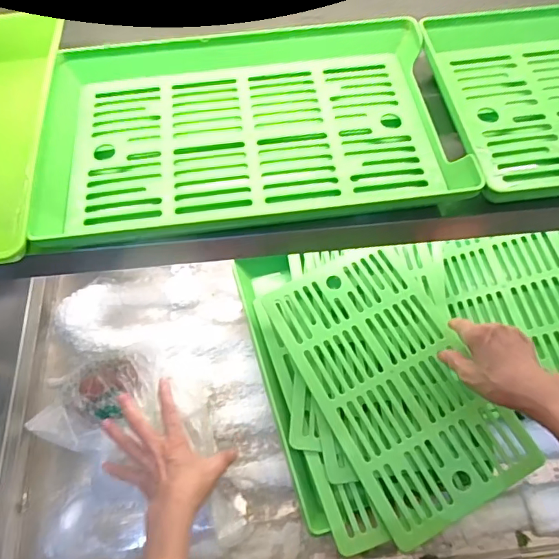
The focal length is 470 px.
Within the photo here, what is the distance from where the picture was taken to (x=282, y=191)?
39.5 cm

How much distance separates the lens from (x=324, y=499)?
497 millimetres

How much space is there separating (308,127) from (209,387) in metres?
0.373

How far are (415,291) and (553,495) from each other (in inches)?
11.72

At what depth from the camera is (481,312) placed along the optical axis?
640 millimetres

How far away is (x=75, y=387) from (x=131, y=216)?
12.74 inches

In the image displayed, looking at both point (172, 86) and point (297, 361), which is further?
point (297, 361)

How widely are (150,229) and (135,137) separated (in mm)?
97

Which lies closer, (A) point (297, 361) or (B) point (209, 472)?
(B) point (209, 472)

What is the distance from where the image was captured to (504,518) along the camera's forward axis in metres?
0.565

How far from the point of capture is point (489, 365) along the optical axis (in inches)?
17.16

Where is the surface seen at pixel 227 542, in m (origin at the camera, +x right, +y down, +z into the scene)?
(-0.053, 0.267, 0.479)

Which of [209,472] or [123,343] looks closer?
[209,472]

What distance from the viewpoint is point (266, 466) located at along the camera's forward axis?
0.597 metres

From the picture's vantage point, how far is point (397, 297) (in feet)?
1.903

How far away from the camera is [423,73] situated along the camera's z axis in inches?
17.58

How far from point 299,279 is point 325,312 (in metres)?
0.053

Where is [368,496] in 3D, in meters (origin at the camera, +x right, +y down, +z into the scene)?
(0.093, 0.226, 0.491)

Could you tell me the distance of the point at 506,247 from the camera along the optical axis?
26.14 inches

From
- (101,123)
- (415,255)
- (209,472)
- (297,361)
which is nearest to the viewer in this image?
(101,123)

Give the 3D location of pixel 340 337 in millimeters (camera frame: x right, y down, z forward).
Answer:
(73, 69, 562)

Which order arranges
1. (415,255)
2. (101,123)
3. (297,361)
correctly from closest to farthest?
(101,123)
(297,361)
(415,255)

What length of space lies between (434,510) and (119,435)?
34.6 cm
